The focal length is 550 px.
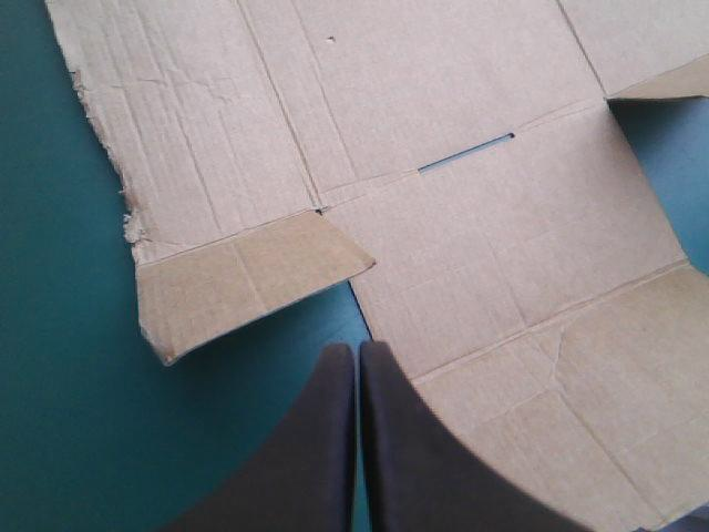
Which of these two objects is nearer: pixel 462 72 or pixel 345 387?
pixel 345 387

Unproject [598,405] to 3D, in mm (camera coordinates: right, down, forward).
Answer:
(123, 83, 274)

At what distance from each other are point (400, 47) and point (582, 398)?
0.20 m

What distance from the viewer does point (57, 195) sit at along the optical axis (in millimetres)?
268

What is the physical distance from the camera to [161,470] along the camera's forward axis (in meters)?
0.26

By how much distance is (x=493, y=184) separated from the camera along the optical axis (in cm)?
28.8

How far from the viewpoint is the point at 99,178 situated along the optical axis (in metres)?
0.27

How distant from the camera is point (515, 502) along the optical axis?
62 mm

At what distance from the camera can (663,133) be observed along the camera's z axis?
11.76 inches

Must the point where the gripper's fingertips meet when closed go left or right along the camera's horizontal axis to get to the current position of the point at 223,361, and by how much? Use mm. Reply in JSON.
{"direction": "left", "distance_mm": 62}

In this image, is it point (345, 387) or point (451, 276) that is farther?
point (451, 276)

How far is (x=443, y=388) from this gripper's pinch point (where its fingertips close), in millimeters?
164

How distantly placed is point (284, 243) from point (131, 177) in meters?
0.09

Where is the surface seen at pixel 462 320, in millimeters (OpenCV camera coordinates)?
(57, 41, 277)

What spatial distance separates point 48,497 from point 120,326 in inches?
3.20

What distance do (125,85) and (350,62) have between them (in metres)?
0.12

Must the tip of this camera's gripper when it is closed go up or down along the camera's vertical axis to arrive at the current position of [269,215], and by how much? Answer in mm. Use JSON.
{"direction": "up", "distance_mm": 43}

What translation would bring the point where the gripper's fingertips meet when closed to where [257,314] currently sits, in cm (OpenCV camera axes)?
(-3.5, -0.4, 7.8)

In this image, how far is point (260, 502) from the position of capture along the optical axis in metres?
0.06

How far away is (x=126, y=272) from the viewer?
266 mm

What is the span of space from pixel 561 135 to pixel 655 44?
77mm

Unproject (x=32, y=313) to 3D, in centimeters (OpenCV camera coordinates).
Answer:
(-14.9, 3.5, 26.0)

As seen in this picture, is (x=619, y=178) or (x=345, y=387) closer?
(x=345, y=387)

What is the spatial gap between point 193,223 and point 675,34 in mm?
281

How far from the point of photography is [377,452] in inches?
3.02
